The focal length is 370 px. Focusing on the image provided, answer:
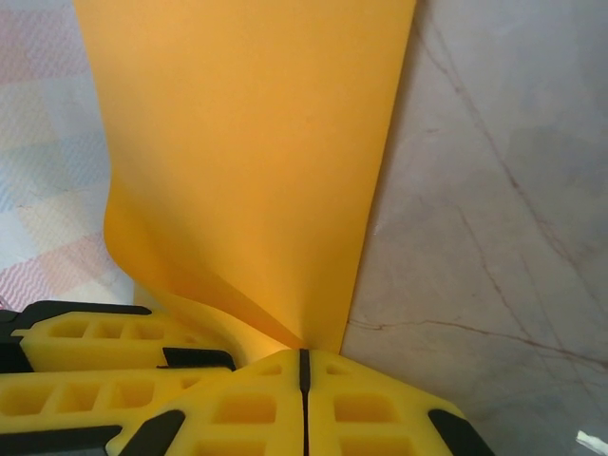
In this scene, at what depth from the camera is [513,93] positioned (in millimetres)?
45

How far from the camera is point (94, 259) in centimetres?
18.0

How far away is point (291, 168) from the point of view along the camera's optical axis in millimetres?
73

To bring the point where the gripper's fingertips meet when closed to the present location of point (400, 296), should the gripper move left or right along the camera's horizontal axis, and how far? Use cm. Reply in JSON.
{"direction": "right", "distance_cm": 1.7}

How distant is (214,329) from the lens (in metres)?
0.120

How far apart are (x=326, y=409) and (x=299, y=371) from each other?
0.047ft

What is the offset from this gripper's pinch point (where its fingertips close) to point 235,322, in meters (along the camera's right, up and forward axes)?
(-0.020, 0.008, 0.017)

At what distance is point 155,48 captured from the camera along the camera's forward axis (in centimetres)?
8.5

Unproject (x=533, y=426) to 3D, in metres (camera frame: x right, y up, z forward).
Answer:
(0.039, -0.033, 0.062)

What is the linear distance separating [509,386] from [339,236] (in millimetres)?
38

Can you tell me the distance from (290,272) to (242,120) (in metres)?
0.034

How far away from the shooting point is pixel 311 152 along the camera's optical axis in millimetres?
68

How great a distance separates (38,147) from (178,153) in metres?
0.114

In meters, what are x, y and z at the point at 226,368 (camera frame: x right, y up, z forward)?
(-0.023, -0.044, 0.117)

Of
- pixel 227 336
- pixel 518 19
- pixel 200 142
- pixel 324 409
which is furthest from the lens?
pixel 227 336

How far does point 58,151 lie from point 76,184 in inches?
0.59

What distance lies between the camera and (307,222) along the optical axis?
0.075 meters

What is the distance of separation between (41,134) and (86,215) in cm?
3.9

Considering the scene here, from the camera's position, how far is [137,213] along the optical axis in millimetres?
121

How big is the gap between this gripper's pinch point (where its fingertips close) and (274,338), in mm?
12

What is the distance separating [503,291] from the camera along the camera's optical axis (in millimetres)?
56

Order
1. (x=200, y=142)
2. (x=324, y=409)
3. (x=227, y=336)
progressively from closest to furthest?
(x=324, y=409), (x=200, y=142), (x=227, y=336)

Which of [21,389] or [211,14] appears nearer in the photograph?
[211,14]

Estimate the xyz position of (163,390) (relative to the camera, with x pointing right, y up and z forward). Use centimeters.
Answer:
(-3.6, -4.3, 9.8)

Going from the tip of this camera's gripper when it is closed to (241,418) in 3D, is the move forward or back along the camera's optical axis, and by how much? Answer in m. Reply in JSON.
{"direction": "back", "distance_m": 0.021}

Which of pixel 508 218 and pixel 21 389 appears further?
pixel 21 389

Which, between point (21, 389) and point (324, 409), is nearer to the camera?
point (324, 409)
